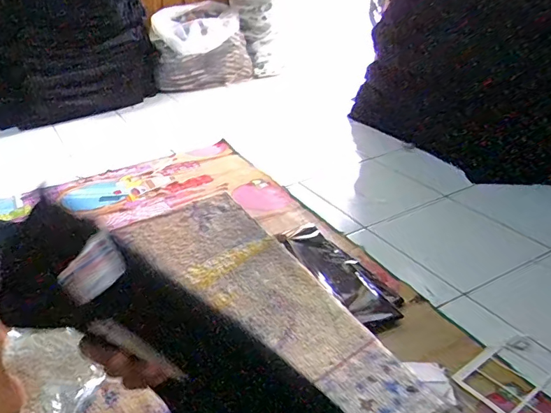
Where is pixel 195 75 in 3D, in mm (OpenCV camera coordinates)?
(-398, -635, 2152)

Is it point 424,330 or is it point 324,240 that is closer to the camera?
point 424,330

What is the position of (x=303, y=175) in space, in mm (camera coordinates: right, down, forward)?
(120, -148, 2240)

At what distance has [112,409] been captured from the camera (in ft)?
1.389

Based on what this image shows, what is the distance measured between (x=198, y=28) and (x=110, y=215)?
1.103m

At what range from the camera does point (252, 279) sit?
0.582 meters

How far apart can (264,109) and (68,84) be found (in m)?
0.982

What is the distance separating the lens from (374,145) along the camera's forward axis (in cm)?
185.2

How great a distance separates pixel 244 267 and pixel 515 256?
0.986 m

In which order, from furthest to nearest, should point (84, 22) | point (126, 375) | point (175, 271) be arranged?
point (84, 22), point (175, 271), point (126, 375)

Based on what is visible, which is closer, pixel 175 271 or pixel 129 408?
pixel 129 408

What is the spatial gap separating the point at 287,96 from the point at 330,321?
179.2cm

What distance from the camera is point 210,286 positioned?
0.562 metres

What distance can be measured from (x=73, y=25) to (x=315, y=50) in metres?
1.135

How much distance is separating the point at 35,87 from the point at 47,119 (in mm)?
167

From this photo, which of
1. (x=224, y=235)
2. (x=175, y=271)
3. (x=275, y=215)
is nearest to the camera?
(x=175, y=271)

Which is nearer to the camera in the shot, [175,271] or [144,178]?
[175,271]

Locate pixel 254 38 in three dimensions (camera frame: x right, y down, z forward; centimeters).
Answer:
(-11.7, -81.6, 221.4)

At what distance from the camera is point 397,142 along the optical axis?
1.745 metres

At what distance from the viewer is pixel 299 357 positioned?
1.660 ft

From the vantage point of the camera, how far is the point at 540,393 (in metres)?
0.848

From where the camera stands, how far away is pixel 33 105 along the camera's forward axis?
6.795ft

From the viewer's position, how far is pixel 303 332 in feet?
1.744
